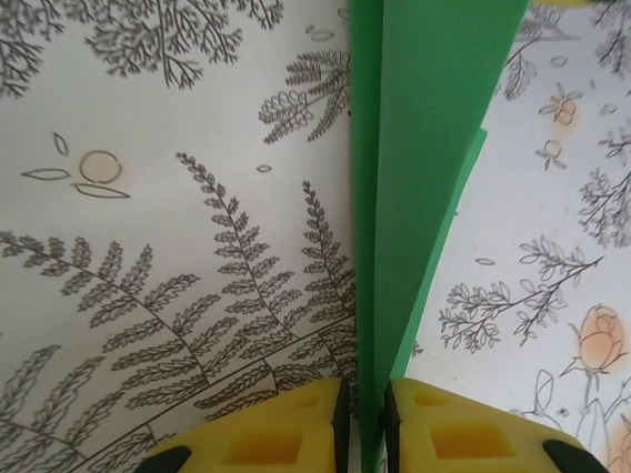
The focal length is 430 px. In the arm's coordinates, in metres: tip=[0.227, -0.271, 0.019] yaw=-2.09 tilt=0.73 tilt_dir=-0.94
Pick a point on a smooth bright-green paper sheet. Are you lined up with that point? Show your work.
Smooth bright-green paper sheet: at (450, 23)
Where the gripper would land, going straight down: (366, 396)
Error right in the picture: about 0.006 m
Error up in the picture: about 0.072 m
Picture right, in the arm's axes = (cos(yaw), sin(yaw)) = (cos(-2.09), sin(-2.09)) = (-0.496, -0.868)
Picture up, in the arm's axes = (-sin(yaw), cos(yaw)) = (0.868, -0.496)
Move = error right * picture right + error up * picture up = 0.006 * (-0.496, -0.868) + 0.072 * (0.868, -0.496) = (0.060, -0.041) m
Target = tip + move = (0.227, -0.271) + (0.060, -0.041) = (0.287, -0.312) m
Distance to move = sqrt(0.060^2 + (-0.041)^2) = 0.073 m
Lined up (within 0.02 m)? 0.073 >= 0.02, so no
